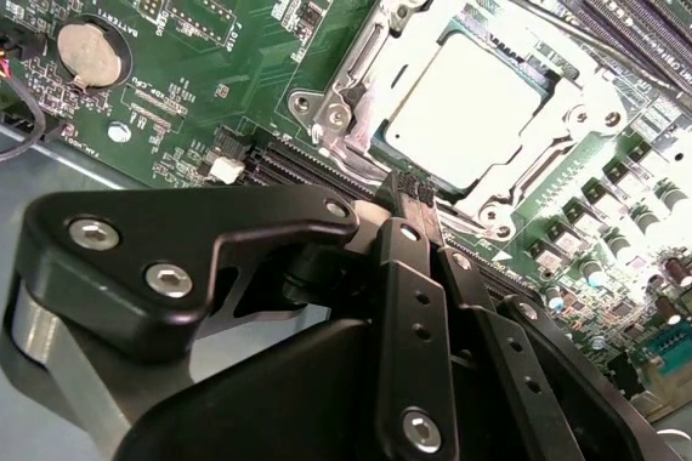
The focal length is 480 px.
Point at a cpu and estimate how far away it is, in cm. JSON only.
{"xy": [468, 109], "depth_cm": 16.3}
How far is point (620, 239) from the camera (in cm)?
20.0
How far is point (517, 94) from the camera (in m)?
0.159
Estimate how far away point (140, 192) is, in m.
0.087
